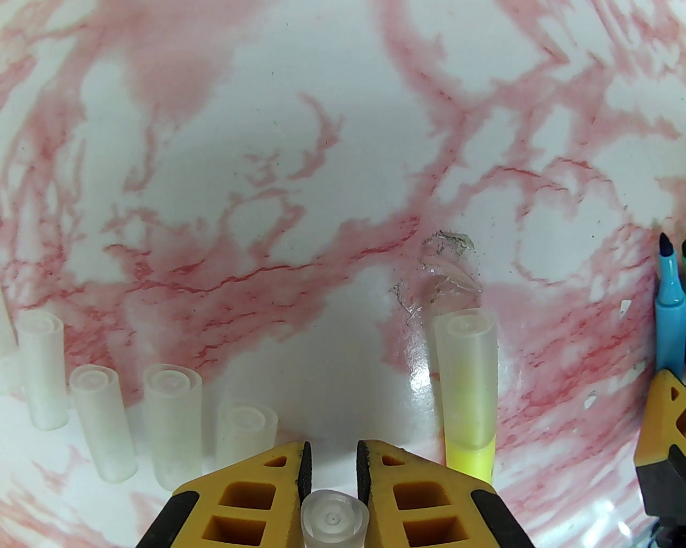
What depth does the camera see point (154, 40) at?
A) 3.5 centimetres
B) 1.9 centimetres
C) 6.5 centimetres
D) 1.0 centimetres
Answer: C) 6.5 centimetres
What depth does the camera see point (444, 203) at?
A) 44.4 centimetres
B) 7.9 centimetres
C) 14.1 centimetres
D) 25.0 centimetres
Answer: B) 7.9 centimetres
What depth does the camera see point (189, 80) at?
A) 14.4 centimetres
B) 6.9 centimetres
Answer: B) 6.9 centimetres
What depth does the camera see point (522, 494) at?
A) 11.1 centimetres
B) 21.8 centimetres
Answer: A) 11.1 centimetres
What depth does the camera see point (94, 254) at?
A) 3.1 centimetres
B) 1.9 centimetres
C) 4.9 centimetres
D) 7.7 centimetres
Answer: D) 7.7 centimetres
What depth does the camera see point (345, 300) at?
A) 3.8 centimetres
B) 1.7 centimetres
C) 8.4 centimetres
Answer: C) 8.4 centimetres
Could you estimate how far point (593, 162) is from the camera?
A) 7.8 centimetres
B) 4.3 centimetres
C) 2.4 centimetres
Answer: A) 7.8 centimetres
